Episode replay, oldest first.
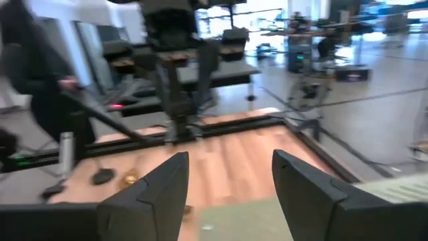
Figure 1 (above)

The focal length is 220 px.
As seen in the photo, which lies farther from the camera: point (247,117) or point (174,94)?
point (247,117)
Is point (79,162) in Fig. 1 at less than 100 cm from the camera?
yes
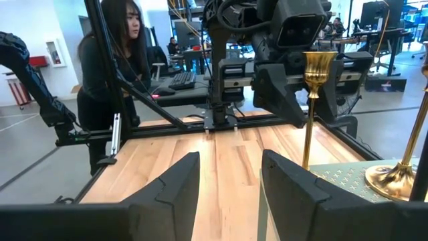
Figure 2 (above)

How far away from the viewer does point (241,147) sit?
66.8 cm
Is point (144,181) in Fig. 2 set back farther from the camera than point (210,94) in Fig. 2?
no
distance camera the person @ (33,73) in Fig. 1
61.4 cm
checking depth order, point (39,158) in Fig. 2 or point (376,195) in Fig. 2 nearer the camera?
point (376,195) in Fig. 2
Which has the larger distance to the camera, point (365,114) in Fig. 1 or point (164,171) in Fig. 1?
point (365,114) in Fig. 1
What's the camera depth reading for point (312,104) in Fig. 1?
263.4 cm
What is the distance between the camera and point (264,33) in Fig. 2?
29.6 cm
